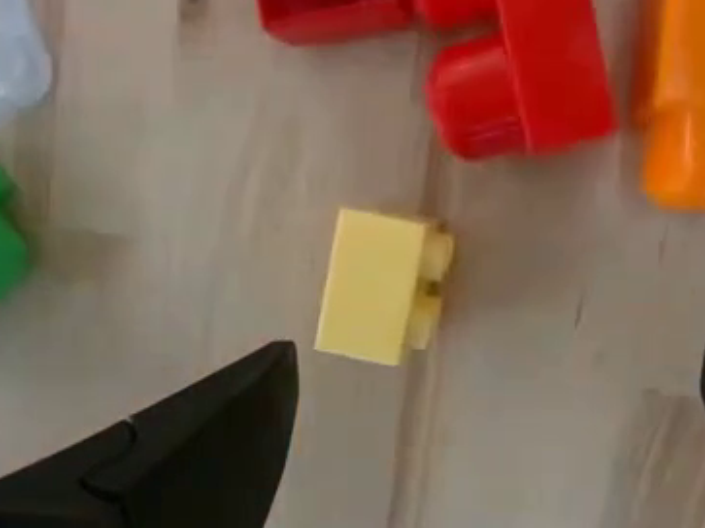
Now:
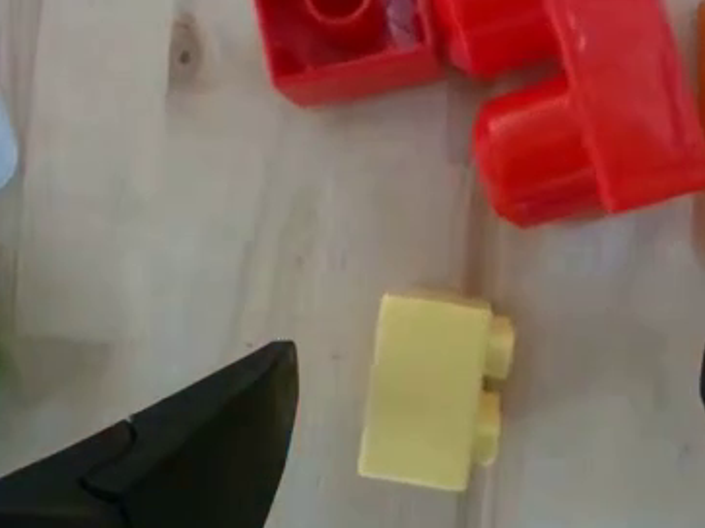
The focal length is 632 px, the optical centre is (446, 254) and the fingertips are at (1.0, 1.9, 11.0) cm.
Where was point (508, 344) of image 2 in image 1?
[443, 253]
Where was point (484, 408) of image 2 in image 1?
[422, 305]
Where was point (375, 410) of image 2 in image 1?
[330, 300]
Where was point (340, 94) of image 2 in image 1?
[320, 36]
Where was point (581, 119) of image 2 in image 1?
[512, 73]
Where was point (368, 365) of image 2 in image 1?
[327, 264]
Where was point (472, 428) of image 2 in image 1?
[405, 317]
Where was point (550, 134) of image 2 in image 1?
[490, 83]
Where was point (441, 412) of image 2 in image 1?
[380, 303]
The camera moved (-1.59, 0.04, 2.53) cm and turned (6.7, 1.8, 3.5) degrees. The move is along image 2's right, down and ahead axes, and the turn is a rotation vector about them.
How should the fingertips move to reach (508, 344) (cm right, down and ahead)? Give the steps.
Match in image 1: (443, 253)
Lens distortion: small
With the camera's turn undone = (443, 253) rotated by (-6.7, -1.8, -3.5) degrees = (425, 328)
Parallax in x = 425 − 508 = -83 px
Pixels from centre = 425 − 446 = -21 px
Depth = (focal length × move right − pixels from centre × move ahead) ÷ parallax = (632 × (-1.59) − (-21) × 2.53) ÷ (-83) = (-1004.88 − (-53.13)) ÷ (-83) = -951.75 ÷ (-83) = 11.5 cm
Right of the camera = (x − centre x) × depth ÷ focal length = (508 − 446) × 11.5 ÷ 632 = 1.1 cm
Down from the camera = (y − centre y) × depth ÷ focal length = (344 − 254) × 11.5 ÷ 632 = 1.6 cm
Offset = (right, down, depth) − fingertips = (1.1, 1.6, 11.5) − (1.0, 1.9, 11.0) = (0.1, -0.3, 0.5) cm
Would closing now pinch that exact spot? maybe
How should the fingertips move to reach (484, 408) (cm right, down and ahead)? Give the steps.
Match in image 1: (422, 305)
Lens distortion: small
With the camera's turn undone = (422, 305) rotated by (-6.7, -1.8, -3.5) degrees = (407, 383)
Parallax in x = 407 − 484 = -77 px
Pixels from centre = 407 − 446 = -39 px
Depth = (focal length × move right − pixels from centre × move ahead) ÷ parallax = (632 × (-1.59) − (-39) × 2.53) ÷ (-77) = (-1004.88 − (-98.67)) ÷ (-77) = -906.21 ÷ (-77) = 11.8 cm
Right of the camera = (x − centre x) × depth ÷ focal length = (484 − 446) × 11.8 ÷ 632 = 0.7 cm
Down from the camera = (y − centre y) × depth ÷ focal length = (408 − 254) × 11.8 ÷ 632 = 2.9 cm
Offset = (right, down, depth) − fingertips = (0.7, 2.9, 11.8) − (1.0, 1.9, 11.0) = (-0.3, 1.0, 0.8) cm
Would closing now pinch that exact spot? maybe
